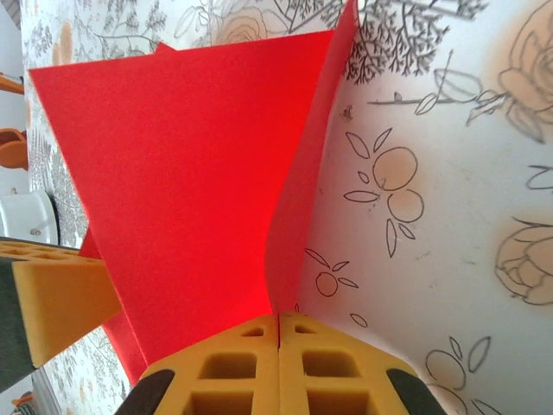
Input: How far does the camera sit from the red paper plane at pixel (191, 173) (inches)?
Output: 4.0 inches
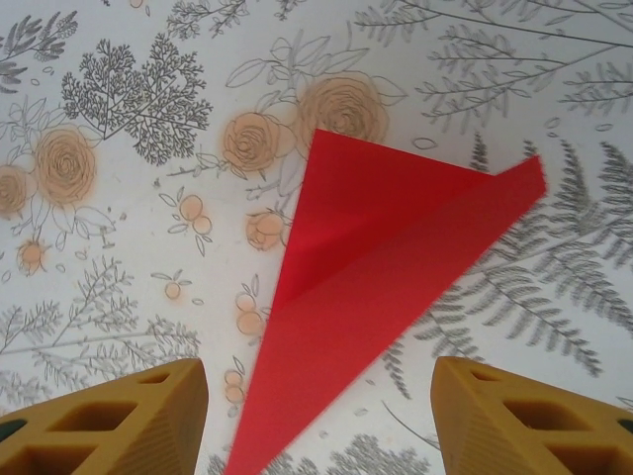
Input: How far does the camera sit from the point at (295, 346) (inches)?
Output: 6.8 inches
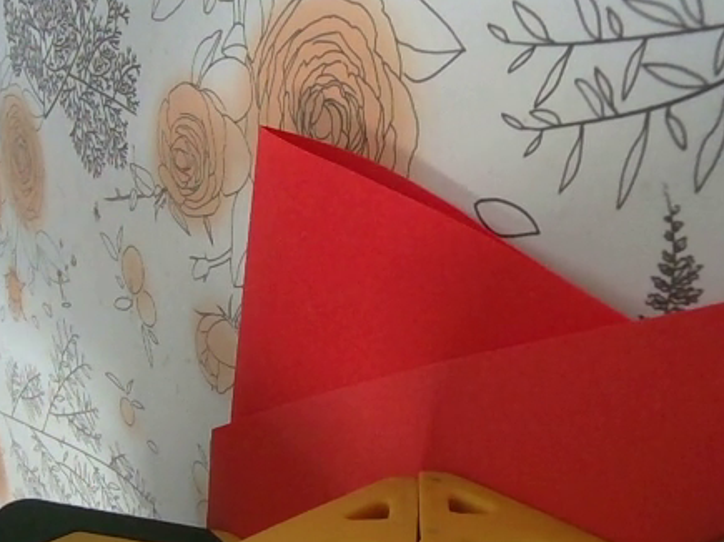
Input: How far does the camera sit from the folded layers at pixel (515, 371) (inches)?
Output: 2.9 inches
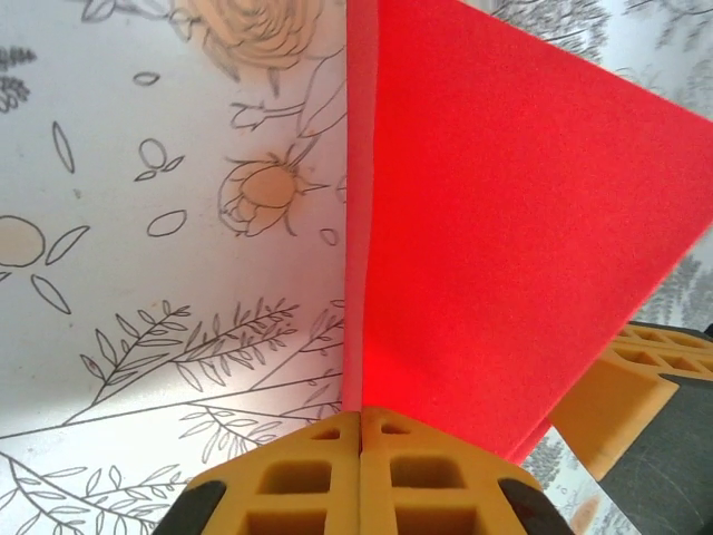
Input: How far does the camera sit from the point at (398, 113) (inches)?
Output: 4.1 inches
